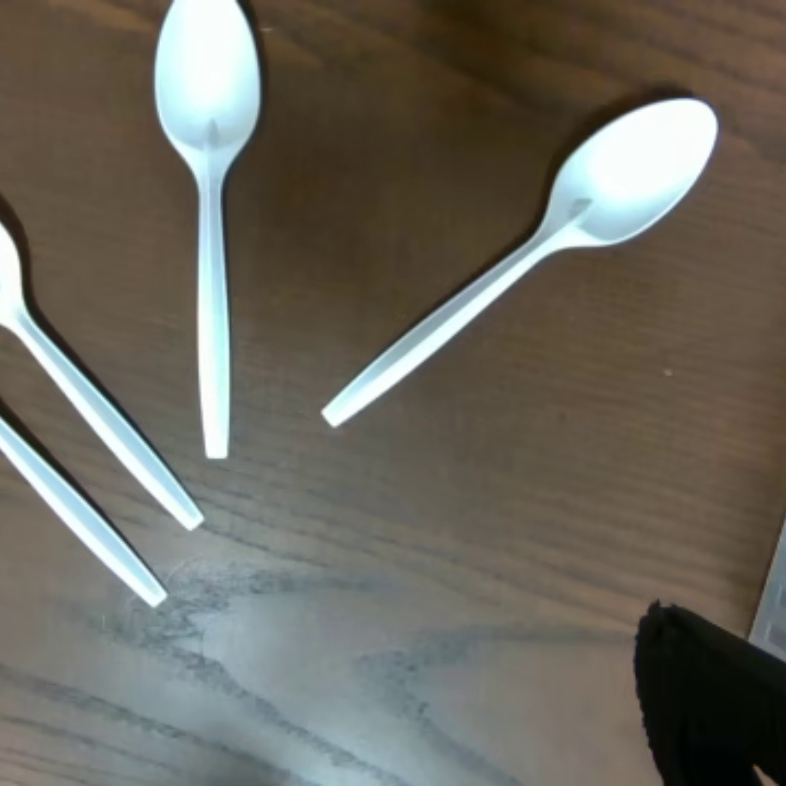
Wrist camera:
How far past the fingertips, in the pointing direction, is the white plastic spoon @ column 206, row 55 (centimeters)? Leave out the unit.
20.4
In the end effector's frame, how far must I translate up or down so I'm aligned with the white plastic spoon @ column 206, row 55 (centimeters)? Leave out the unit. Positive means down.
-7.0
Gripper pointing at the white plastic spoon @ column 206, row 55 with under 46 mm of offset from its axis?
nope
